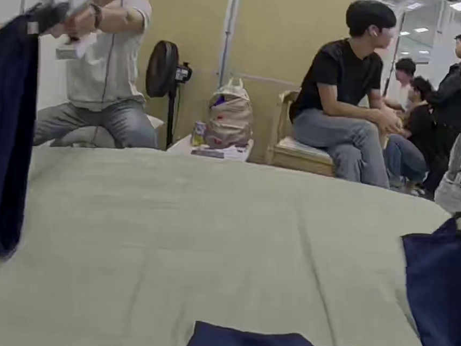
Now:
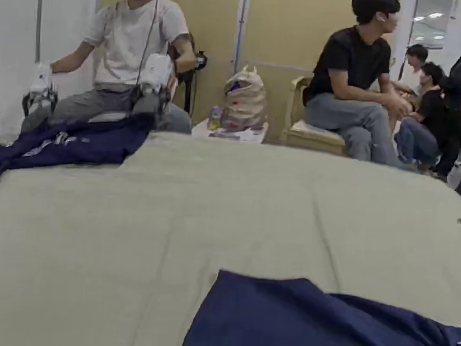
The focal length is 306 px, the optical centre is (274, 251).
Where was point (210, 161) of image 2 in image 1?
[191, 182]
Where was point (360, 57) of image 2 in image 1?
[350, 71]
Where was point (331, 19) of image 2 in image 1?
[321, 31]
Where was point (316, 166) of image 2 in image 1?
[304, 187]
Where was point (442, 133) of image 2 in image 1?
[429, 149]
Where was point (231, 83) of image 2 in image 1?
[216, 97]
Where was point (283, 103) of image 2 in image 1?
[269, 118]
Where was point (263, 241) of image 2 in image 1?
[247, 278]
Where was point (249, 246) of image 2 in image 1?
[231, 283]
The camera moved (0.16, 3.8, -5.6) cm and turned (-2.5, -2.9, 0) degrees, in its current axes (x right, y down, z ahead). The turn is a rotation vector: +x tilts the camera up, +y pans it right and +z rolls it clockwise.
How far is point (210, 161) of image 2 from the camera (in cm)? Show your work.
Same point in image 1: (191, 182)
Lens distortion: small
With the camera's turn undone = (191, 182) rotated by (2.5, 2.9, 0) degrees = (207, 169)
Shift in y = 169 − 161 = 8 px, too small to triangulate
Depth by eye ≈ 82.4 cm
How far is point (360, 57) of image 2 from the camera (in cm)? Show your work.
Same point in image 1: (350, 71)
Lens distortion: too large to triangulate
Depth by eye ≈ 136.5 cm
